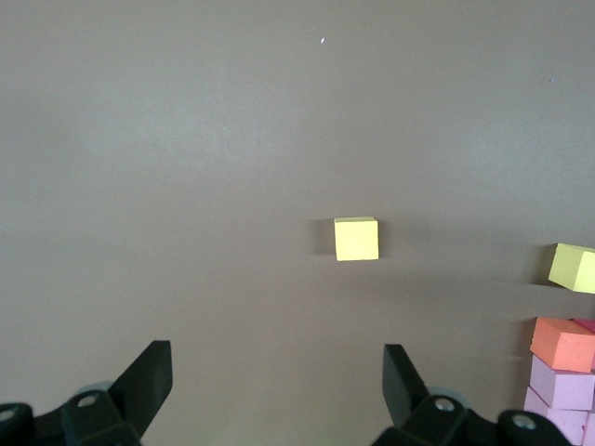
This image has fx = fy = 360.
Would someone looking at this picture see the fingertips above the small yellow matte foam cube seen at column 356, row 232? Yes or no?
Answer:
no
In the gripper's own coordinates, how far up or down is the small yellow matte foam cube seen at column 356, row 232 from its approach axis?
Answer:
0.020 m up
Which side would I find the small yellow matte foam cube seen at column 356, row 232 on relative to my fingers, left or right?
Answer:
right
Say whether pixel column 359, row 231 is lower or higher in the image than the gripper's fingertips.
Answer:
higher
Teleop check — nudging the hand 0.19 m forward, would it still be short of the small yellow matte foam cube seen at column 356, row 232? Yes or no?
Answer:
yes
